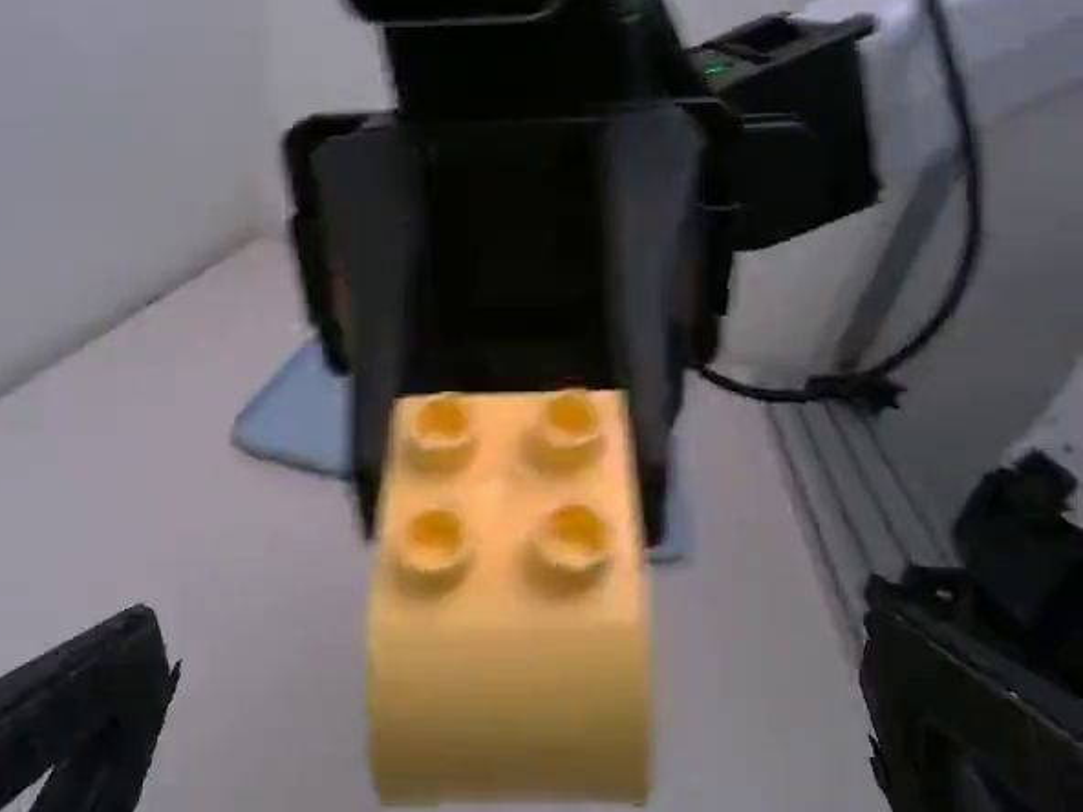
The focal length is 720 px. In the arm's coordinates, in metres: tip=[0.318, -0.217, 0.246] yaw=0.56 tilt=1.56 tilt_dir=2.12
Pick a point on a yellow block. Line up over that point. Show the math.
Yellow block: at (511, 686)
Spot straight below the gripper: (516, 642)
Gap right in the image ≈ -0.002 m
Gap up in the image ≈ -0.015 m
Image right, in the arm's axes = (cos(yaw), sin(yaw)) = (cos(0.56), sin(0.56)) = (0.847, 0.531)
Image up, in the arm's axes = (-sin(yaw), cos(yaw)) = (-0.531, 0.847)
Move = gap right × image right + gap up × image up = -0.002 × (0.847, 0.531) + (-0.015) × (-0.531, 0.847) = (0.006, -0.014) m
Target = tip + move = (0.318, -0.217) + (0.006, -0.014) = (0.324, -0.231) m
Distance to move = √(0.006² + (-0.014)²) = 0.015 m
Lined up to begin with (within 0.02 m)? 0.015 < 0.02, so yes
